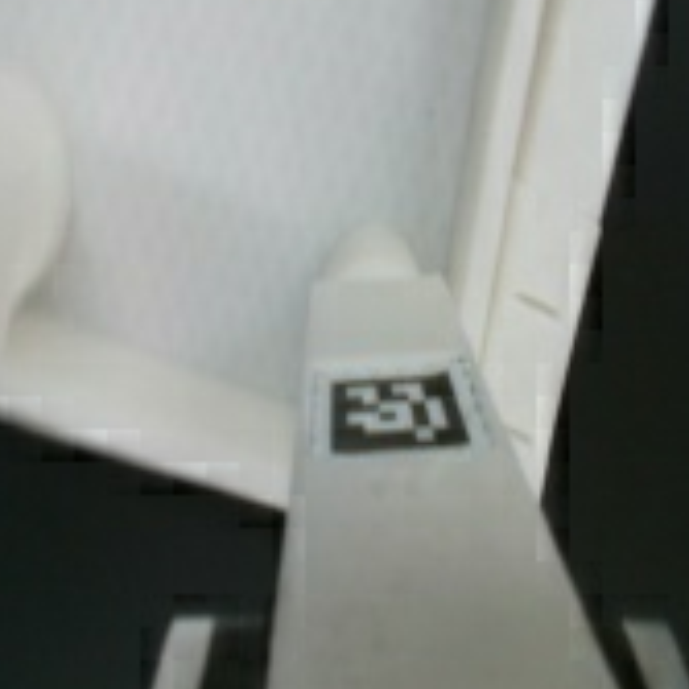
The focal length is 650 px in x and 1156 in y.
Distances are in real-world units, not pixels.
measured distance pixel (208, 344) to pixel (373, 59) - 67 millimetres
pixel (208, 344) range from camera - 193 millimetres
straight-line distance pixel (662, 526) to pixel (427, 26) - 115 millimetres
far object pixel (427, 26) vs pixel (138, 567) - pixel (138, 567)
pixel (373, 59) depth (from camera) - 179 millimetres
